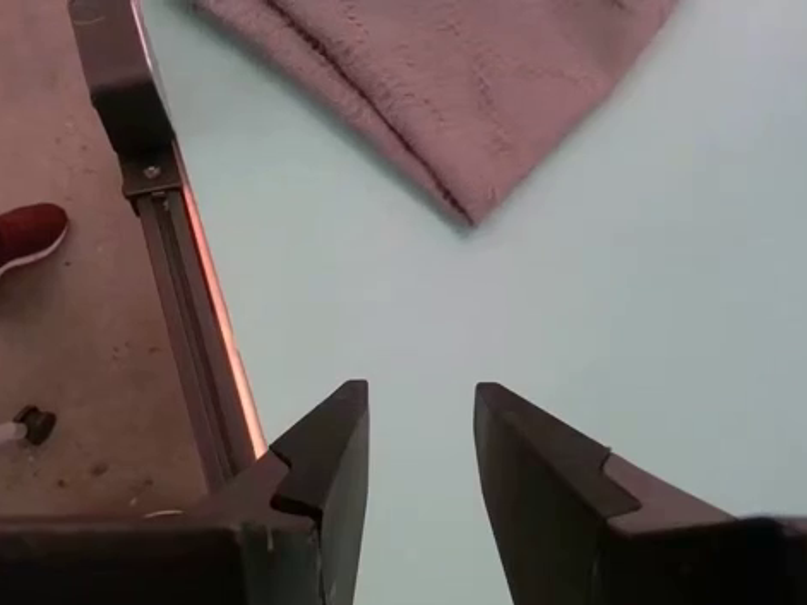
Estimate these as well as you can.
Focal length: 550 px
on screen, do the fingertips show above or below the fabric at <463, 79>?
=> In the image, the fingertips are below the fabric at <463, 79>.
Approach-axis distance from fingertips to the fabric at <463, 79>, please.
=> The approach depth from the fingertips to the fabric at <463, 79> is about 230 millimeters.
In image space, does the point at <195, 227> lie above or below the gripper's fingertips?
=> In the picture, the point at <195, 227> is above the gripper's fingertips.
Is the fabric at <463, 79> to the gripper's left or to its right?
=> Compared with the jaws, the fabric at <463, 79> is off to the right.
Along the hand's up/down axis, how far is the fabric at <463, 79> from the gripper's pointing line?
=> In the gripper frame, the vertical correction needed to align with the fabric at <463, 79> is 68 millimeters up.
